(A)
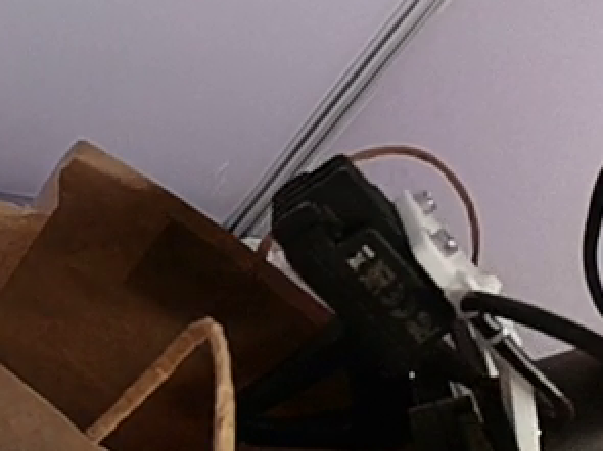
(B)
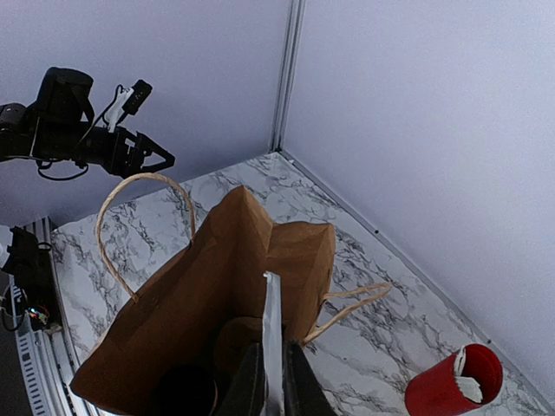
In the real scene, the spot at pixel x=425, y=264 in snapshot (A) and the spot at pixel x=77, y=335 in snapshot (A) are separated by 178 mm, point to point.
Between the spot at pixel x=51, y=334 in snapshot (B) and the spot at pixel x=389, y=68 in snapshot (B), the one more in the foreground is the spot at pixel x=51, y=334 in snapshot (B).
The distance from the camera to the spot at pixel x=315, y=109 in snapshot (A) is 1000 mm.
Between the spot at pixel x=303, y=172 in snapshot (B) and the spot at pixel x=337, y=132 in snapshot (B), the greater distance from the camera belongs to the spot at pixel x=303, y=172 in snapshot (B).
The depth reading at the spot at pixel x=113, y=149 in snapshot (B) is 385 mm.
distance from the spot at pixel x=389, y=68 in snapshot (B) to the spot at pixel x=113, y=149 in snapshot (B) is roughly 558 mm
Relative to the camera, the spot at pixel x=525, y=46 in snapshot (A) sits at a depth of 859 mm.
